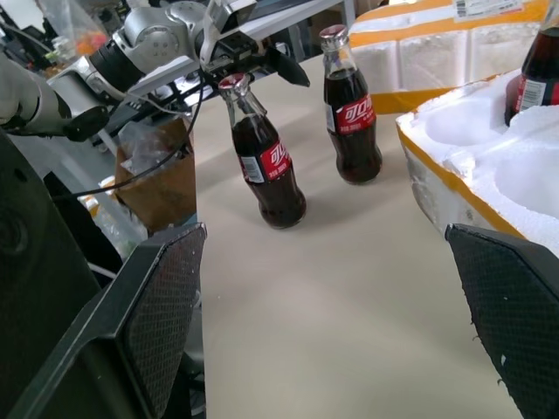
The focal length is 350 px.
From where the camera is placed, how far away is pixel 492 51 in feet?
1.306

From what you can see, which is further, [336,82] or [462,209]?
[336,82]

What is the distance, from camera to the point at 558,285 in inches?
2.46

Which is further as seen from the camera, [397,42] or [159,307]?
[397,42]

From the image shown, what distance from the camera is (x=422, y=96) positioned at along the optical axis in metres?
0.469

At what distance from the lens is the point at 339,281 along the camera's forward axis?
1.076ft

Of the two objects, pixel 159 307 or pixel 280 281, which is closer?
pixel 159 307

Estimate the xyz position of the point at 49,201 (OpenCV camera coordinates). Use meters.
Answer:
(-0.207, -0.007, 0.309)

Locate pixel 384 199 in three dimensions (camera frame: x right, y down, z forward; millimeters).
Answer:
(122, -10, 385)

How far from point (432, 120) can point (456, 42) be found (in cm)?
17.4

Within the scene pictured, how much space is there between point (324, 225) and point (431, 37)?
0.270 metres

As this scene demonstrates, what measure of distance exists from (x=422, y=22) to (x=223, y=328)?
1.499ft

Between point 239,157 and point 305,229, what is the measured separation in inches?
4.39

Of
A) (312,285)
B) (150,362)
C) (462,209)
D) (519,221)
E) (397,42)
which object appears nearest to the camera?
(150,362)

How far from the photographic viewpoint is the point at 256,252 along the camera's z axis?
387mm

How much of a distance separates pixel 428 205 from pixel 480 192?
9.7cm

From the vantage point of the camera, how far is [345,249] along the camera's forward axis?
1.161 ft

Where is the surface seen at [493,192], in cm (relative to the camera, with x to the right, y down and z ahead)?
(14.4, -1.1, 22.6)

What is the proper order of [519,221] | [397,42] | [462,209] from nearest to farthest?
[519,221] → [462,209] → [397,42]

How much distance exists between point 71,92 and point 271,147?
0.266 m

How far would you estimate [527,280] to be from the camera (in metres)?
0.067

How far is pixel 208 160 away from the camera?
56.8 cm

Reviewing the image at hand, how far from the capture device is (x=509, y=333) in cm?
7.4
